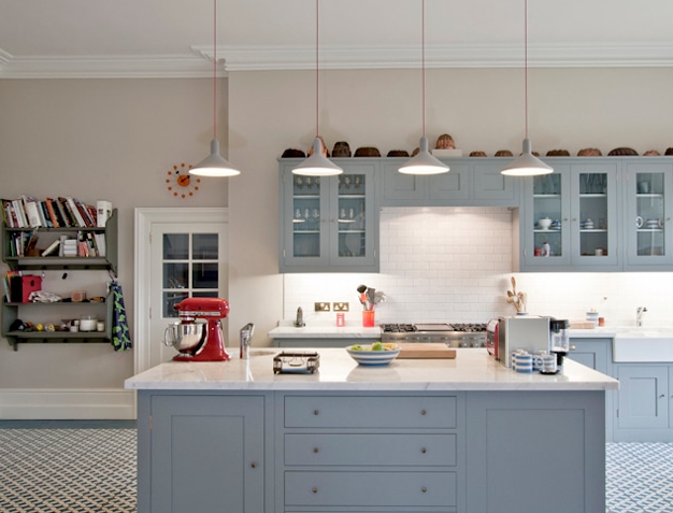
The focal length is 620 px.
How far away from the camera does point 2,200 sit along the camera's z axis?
5.96 m

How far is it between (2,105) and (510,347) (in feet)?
18.2

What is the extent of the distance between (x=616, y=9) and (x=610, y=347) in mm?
2743

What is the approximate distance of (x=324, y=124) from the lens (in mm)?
5897

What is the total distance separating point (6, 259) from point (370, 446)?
14.7 feet

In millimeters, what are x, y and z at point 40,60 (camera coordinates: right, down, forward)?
(-2882, -1904, 6133)

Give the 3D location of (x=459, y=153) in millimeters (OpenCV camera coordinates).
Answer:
(1096, -918, 5545)

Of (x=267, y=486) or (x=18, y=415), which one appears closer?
(x=267, y=486)

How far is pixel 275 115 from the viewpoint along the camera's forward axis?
5.90m

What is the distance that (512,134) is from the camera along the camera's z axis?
583cm

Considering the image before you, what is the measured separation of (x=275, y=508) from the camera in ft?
9.90

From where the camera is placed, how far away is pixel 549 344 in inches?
126

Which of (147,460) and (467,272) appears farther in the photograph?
(467,272)

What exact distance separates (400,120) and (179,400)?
3716 millimetres

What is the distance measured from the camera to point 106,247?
6.04 metres

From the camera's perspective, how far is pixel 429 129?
5.86 m

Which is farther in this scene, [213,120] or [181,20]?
[213,120]

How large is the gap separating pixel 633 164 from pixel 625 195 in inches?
11.4

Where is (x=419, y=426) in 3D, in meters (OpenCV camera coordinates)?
(0.40, 0.82, 3.01)

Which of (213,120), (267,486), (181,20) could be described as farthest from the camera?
(213,120)

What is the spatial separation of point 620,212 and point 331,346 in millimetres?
2804

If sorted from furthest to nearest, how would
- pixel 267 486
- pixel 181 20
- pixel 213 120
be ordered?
pixel 213 120 > pixel 181 20 > pixel 267 486

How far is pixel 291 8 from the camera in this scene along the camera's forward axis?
16.2 feet
